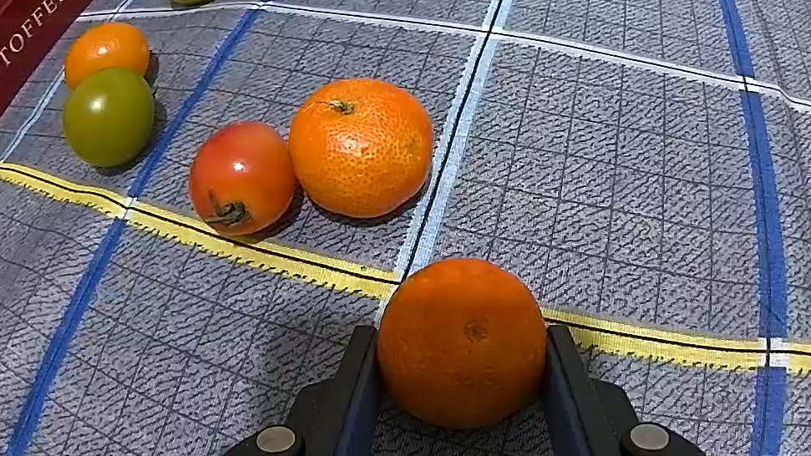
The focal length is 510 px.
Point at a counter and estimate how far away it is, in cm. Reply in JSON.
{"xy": [712, 143], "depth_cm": 16.1}
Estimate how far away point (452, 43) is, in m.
0.189
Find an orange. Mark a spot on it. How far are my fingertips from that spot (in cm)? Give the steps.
Where the fingertips would meet: pixel (461, 350), depth ≈ 12.9 cm
Orange: pixel (462, 342), depth ≈ 10.1 cm
Ahead = object depth − fingertip depth = 10.1 − 12.9 = -2.8 cm
Right of the fingertips ≈ 0.0 cm
Down from the fingertips ≈ -1.0 cm
Straight-line distance = √(ahead² + right² + down²) = √((-2.8)² + 0.0² + (-1.0)²) = 3.0 cm
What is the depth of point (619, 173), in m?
0.155
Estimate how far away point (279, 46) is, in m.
0.192
